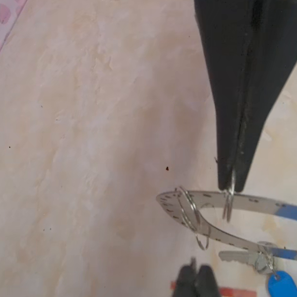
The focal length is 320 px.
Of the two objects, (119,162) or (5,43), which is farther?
(5,43)

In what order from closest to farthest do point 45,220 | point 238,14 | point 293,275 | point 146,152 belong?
point 238,14 < point 293,275 < point 146,152 < point 45,220

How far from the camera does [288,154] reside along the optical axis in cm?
30.8

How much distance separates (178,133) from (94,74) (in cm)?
18.3

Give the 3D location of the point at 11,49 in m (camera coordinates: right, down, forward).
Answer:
(-0.251, -0.178, 0.630)

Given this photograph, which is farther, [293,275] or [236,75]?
[293,275]

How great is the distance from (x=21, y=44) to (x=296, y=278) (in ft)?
1.880

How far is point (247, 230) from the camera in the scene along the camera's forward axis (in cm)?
30.3

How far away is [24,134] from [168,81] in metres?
0.233

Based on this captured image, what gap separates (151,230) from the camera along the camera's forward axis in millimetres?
351

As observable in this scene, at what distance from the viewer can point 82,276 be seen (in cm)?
37.1

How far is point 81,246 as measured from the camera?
0.386 metres

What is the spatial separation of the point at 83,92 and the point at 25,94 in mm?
123

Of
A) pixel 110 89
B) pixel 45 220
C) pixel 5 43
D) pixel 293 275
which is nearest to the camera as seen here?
pixel 293 275

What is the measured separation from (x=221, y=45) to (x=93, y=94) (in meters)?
0.378

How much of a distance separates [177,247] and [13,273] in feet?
0.664

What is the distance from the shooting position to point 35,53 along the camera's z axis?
585 millimetres

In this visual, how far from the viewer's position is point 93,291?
1.175 ft

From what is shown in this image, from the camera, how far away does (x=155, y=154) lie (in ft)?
1.260

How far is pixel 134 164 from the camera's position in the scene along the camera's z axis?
393 mm

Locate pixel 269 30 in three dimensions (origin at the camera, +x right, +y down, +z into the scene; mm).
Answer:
(42, -39, 105)

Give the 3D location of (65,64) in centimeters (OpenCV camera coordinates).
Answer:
(-12.9, -12.8, 53.3)
